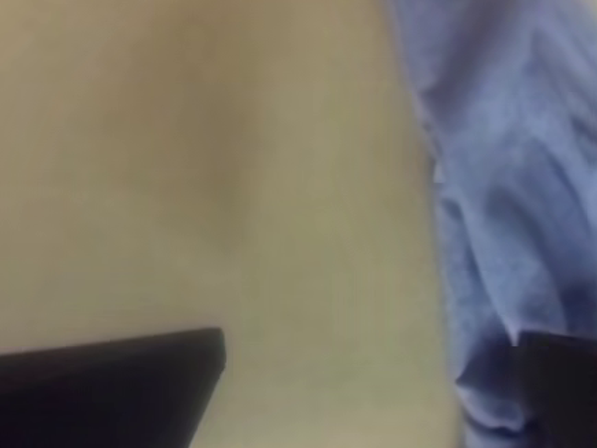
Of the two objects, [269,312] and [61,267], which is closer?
[61,267]

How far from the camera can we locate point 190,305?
13.4cm

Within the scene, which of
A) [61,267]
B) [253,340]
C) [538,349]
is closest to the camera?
[538,349]

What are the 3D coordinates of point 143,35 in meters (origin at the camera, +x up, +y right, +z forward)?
(0.059, -0.052, 0.137)

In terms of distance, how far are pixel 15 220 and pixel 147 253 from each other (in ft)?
0.13

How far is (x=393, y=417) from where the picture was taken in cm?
16.0

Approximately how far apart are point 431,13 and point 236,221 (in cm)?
13.3

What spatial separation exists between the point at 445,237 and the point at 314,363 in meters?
0.07

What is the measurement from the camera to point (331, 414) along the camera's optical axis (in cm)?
14.9

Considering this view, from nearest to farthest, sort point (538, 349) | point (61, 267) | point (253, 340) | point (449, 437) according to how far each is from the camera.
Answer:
point (538, 349)
point (61, 267)
point (253, 340)
point (449, 437)

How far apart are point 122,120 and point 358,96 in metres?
0.09

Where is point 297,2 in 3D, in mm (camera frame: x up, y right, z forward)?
(84, -3, 166)

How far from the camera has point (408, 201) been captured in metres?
0.18

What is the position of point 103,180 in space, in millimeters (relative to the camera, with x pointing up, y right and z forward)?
(12, -57, 127)

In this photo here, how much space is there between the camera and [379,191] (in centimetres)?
17.1

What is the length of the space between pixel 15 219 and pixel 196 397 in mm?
71

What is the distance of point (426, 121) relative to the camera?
185mm

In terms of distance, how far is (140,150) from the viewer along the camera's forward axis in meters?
0.13

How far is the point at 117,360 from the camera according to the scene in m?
0.07

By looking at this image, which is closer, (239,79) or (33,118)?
(33,118)

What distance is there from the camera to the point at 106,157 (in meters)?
0.13

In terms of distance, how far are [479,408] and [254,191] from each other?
0.404ft
